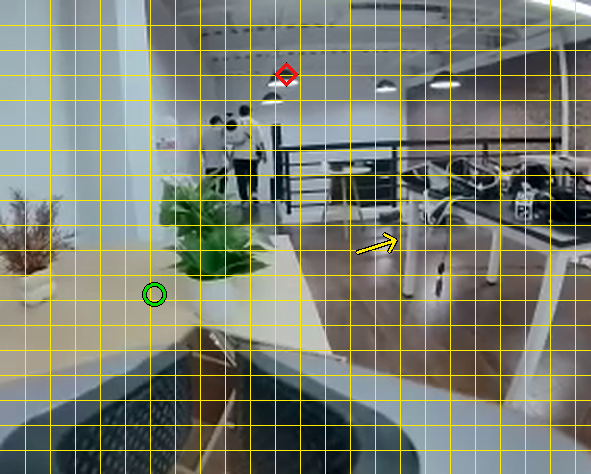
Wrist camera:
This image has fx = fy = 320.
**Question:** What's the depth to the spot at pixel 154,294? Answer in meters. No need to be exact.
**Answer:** Estimated at 0.7 m.

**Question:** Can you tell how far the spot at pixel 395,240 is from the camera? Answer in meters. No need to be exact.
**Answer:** Looks like 3.3 m.

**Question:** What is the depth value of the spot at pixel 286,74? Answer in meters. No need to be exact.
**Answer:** It's 4.3 m away.

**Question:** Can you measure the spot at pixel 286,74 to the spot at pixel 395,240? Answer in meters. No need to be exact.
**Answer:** My estimate is 2.8 m.

